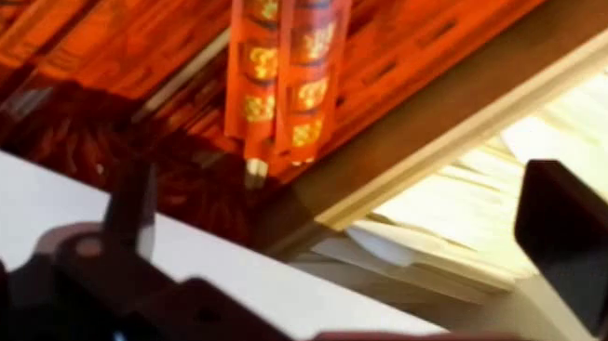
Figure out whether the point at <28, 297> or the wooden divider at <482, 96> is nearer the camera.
point at <28, 297>
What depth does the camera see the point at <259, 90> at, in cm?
23.7
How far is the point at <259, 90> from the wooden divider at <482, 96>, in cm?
7.6
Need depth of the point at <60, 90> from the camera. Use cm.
25.9
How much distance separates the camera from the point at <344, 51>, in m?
0.252
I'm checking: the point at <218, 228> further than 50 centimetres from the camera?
No.
